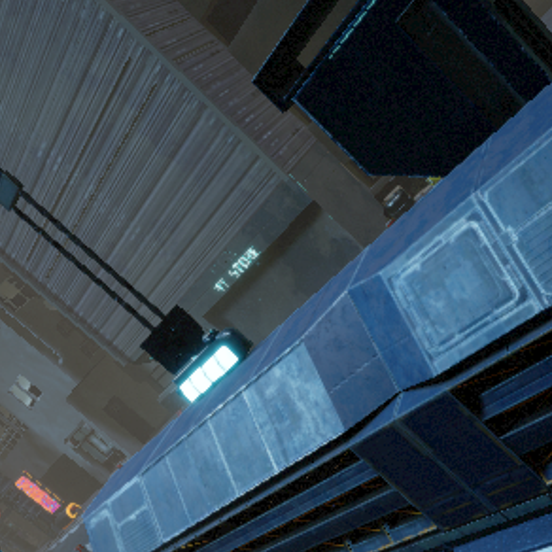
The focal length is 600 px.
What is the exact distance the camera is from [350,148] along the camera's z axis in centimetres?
632

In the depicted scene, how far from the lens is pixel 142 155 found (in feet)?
55.4

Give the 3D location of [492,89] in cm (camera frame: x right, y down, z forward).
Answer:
(180, -149, 578)

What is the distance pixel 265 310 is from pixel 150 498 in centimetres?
1142

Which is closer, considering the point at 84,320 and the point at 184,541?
the point at 184,541

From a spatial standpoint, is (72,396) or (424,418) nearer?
(424,418)

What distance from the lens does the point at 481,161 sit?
4.99m

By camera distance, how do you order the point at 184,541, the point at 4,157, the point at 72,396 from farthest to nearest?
the point at 72,396 > the point at 4,157 > the point at 184,541

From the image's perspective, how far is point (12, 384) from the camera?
85.5 ft

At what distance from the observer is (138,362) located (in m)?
20.9

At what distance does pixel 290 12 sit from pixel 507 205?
47.1ft

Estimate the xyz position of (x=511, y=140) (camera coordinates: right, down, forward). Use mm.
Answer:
(1624, -881, 4721)

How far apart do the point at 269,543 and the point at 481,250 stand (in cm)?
374

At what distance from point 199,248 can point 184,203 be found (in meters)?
1.34

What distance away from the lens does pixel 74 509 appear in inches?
1017

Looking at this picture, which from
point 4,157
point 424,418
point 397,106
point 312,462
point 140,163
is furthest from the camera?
point 4,157

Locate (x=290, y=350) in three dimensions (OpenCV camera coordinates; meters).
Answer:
(0.12, 0.70, 5.49)

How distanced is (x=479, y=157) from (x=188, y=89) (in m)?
11.7

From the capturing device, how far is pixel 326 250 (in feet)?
54.8

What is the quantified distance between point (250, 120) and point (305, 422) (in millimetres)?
12402

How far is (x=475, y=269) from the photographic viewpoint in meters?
4.37

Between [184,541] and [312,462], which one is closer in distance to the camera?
[312,462]

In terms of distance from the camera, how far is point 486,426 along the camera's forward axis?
445 centimetres
